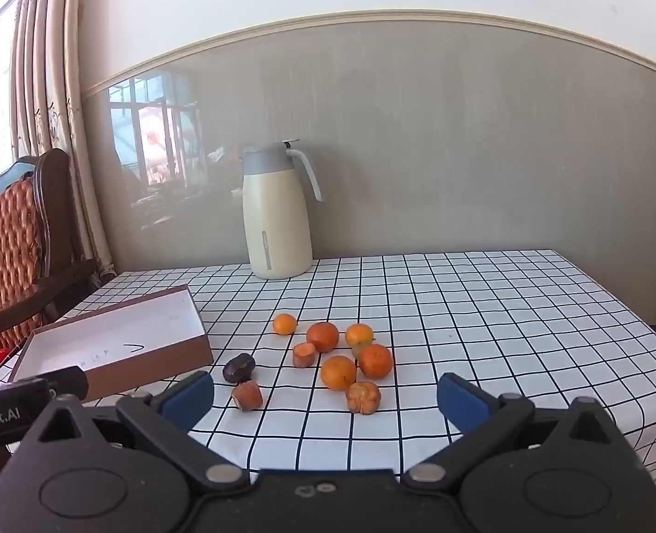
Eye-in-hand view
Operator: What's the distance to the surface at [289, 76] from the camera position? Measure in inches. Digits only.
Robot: 27.0
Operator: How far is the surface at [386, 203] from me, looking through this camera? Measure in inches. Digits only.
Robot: 29.8
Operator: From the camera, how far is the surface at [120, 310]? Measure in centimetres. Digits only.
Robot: 54.0
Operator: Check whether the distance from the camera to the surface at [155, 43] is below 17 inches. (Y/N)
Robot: N.
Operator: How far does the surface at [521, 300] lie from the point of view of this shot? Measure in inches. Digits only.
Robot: 20.1
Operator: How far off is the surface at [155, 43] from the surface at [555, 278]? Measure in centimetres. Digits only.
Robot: 108.5
